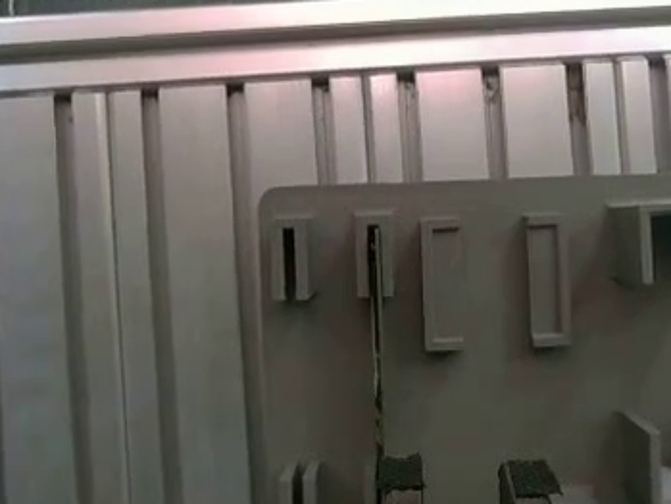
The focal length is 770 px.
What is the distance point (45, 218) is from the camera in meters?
0.366

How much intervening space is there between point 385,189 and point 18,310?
178mm

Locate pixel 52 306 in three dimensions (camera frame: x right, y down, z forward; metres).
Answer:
(-0.129, 0.025, 0.367)

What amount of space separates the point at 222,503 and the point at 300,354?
0.257ft

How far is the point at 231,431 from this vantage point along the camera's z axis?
362 millimetres

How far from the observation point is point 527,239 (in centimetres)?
33.4

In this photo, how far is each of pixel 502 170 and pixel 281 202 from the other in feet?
0.340

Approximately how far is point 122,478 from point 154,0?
988 mm

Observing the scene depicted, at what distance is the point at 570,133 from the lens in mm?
346

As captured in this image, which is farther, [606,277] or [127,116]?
[127,116]

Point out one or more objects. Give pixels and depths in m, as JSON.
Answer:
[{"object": "slatted table", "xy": [35, 364], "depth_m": 0.368}, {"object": "plate", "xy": [571, 383], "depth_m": 0.342}]

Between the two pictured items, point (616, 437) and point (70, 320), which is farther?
point (70, 320)

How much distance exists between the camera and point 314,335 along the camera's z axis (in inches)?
13.80

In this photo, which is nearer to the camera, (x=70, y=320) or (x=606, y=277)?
(x=606, y=277)

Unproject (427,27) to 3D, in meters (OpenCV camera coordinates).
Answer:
(0.044, -0.106, 0.353)

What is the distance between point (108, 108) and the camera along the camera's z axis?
1.195ft

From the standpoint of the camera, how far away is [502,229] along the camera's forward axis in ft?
1.120

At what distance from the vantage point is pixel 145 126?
1.199ft
